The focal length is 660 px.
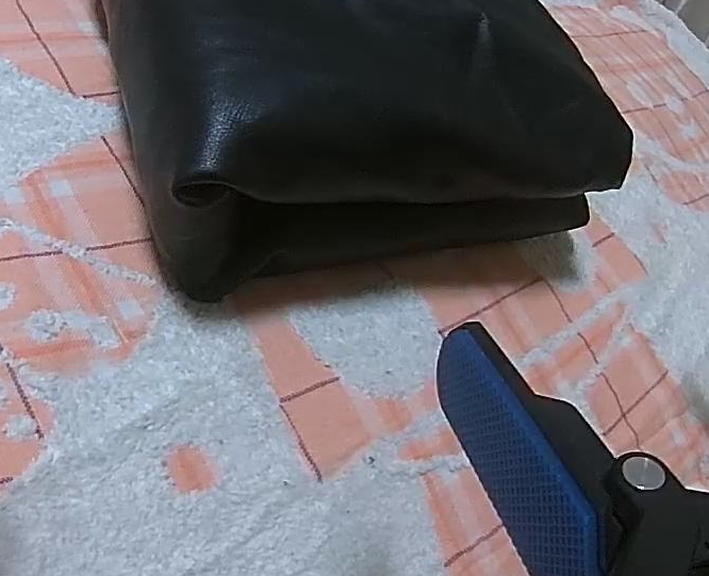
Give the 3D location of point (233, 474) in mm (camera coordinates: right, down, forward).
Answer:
(-34, 58, 196)

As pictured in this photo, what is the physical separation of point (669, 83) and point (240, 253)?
0.431m

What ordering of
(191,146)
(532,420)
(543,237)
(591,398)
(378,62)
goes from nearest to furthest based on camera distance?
1. (532,420)
2. (191,146)
3. (378,62)
4. (591,398)
5. (543,237)

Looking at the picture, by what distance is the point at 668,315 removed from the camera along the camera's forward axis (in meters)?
0.321

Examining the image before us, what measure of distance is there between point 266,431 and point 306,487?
0.022m

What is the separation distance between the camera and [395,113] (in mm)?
201

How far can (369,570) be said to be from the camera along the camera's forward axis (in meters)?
0.197

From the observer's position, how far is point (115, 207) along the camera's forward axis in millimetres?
228

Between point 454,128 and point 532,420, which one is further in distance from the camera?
point 454,128

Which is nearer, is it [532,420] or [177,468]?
[532,420]

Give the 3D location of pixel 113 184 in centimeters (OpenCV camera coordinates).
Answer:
(-9.0, -3.8, 23.3)

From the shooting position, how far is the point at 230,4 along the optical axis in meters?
0.193

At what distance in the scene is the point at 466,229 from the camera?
269 mm

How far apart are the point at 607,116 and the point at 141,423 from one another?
21.1cm

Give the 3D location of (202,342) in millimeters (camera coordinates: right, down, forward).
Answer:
(-50, 19, 215)

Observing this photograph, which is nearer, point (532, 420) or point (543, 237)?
point (532, 420)

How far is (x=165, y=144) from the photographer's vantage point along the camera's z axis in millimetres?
179

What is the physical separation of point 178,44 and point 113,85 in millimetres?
93

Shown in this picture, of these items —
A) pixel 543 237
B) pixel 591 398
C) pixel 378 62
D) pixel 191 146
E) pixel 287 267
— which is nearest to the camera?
pixel 191 146

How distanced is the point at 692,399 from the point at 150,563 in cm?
26.1

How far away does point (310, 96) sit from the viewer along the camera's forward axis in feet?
0.616

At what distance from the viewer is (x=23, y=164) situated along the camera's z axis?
22.0cm

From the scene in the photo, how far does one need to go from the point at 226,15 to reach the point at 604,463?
16.9 centimetres
